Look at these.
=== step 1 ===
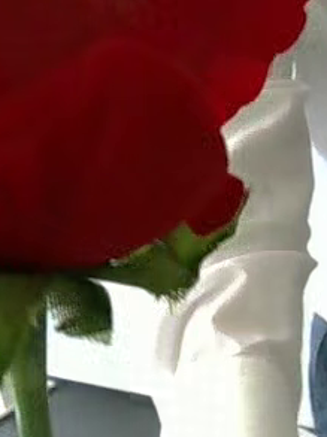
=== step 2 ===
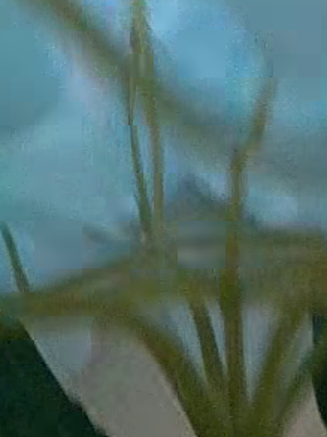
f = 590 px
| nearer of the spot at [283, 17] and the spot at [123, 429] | The spot at [123, 429] |
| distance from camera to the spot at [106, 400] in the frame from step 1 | 2.7 meters |
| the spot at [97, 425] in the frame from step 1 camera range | 2.4 meters |
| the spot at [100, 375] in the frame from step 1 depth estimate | 2.7 meters |
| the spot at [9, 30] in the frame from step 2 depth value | 0.1 meters |
